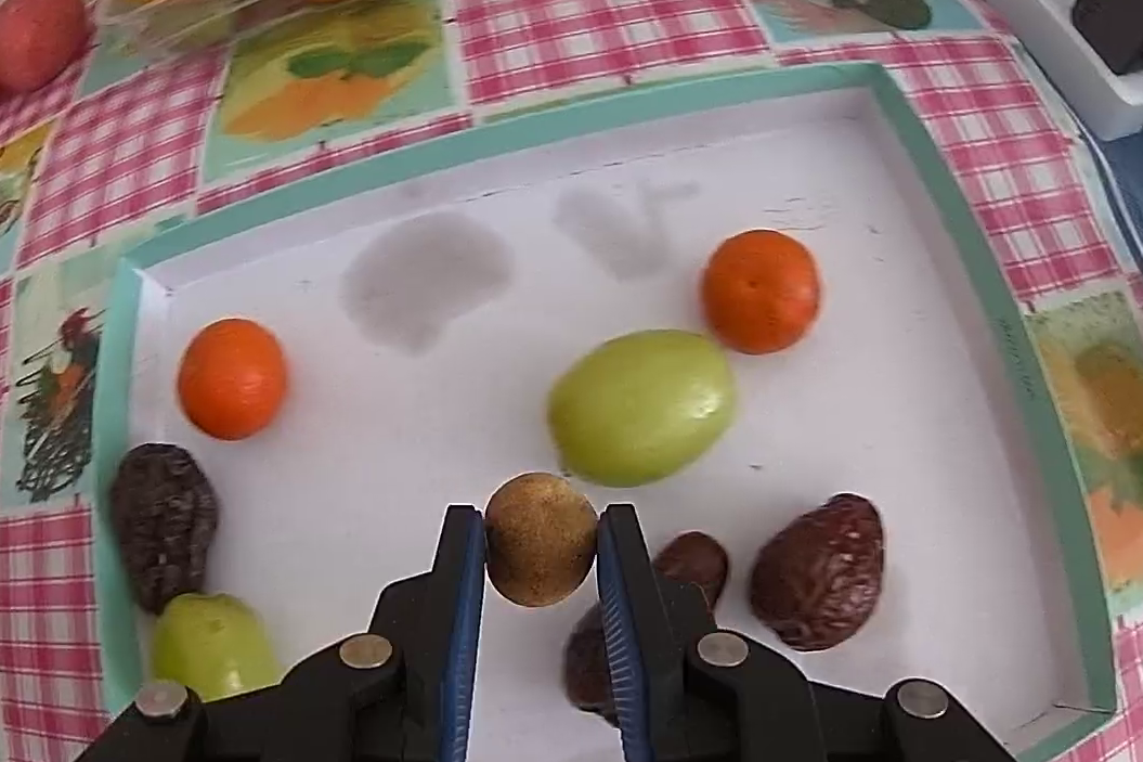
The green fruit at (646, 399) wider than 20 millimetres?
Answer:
yes
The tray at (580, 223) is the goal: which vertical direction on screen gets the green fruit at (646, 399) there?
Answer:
up
